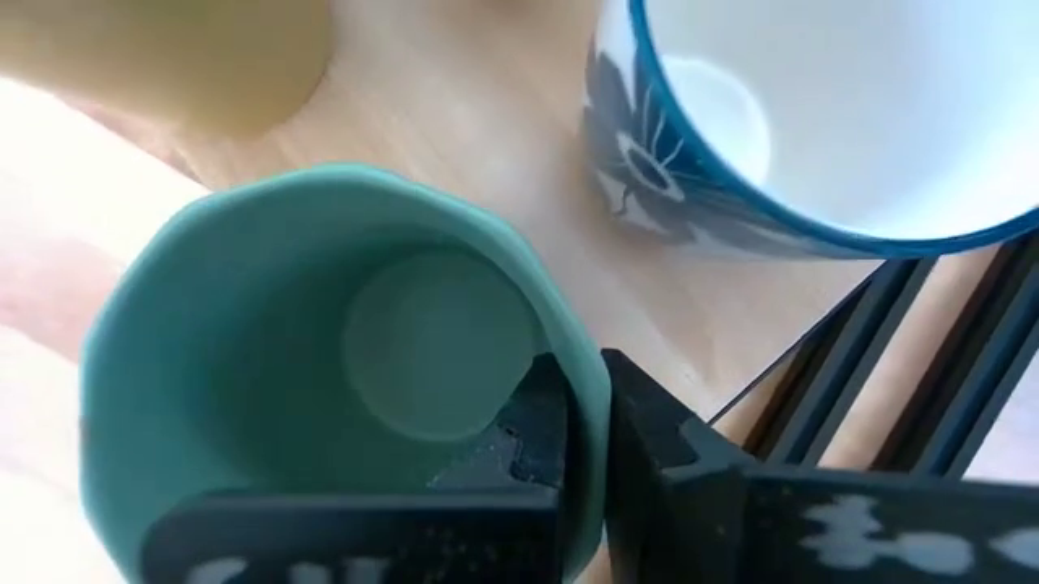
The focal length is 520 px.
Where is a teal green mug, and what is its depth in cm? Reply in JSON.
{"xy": [333, 313], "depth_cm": 14.2}
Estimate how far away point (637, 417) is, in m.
0.073
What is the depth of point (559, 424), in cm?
7.1
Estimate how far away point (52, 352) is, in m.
0.229
